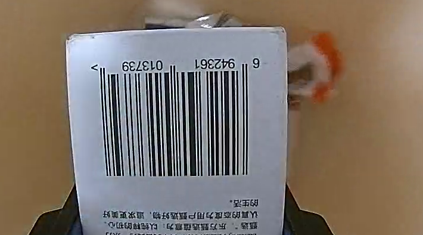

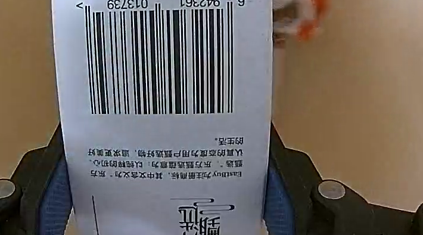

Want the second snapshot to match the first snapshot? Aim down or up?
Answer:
up
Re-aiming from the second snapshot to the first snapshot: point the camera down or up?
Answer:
up
